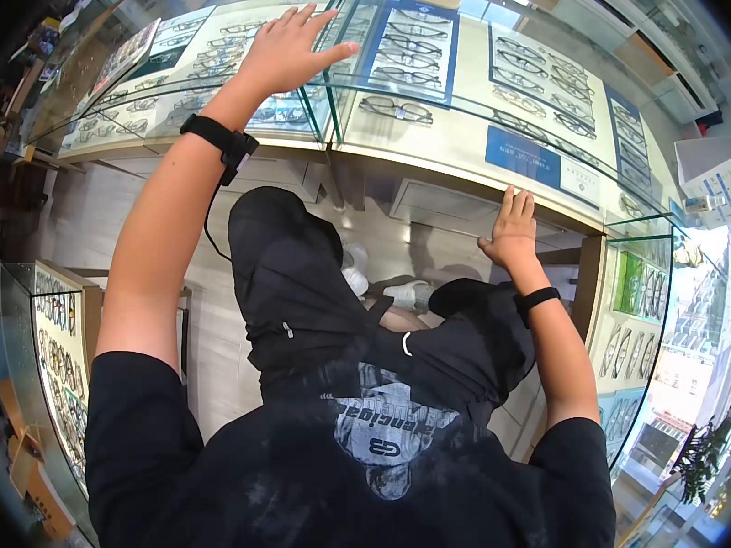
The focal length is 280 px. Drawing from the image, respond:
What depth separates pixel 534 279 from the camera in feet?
1.282

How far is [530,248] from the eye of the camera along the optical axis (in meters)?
0.413

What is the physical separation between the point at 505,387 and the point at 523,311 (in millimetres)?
176

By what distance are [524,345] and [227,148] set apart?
606 millimetres

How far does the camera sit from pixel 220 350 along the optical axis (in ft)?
3.900

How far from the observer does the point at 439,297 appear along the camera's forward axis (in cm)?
81.2

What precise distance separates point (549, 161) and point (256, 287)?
2.137ft

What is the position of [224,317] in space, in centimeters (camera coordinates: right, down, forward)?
(-66.7, 20.0, 119.7)

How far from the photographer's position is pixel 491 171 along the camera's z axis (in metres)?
0.477

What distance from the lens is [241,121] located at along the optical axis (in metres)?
0.237

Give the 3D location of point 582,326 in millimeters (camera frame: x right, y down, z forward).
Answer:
(509, 121, 507)

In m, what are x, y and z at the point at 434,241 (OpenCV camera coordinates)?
(0.285, -0.134, 1.133)

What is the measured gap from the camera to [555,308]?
0.354m

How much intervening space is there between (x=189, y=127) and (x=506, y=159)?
0.535 m

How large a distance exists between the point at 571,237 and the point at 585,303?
0.249m

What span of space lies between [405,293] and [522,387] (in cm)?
49.3

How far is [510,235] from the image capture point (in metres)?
0.442

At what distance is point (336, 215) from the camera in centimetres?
119.2
